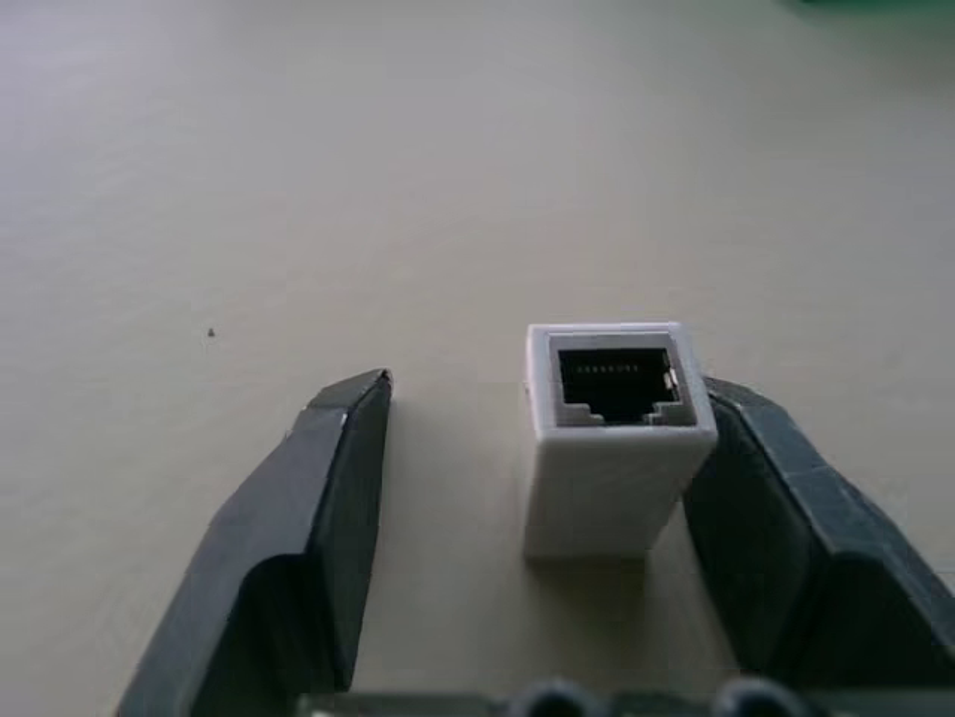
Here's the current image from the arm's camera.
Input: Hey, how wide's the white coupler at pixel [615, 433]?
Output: 2.2 cm
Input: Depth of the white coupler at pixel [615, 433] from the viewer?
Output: 7.1 cm
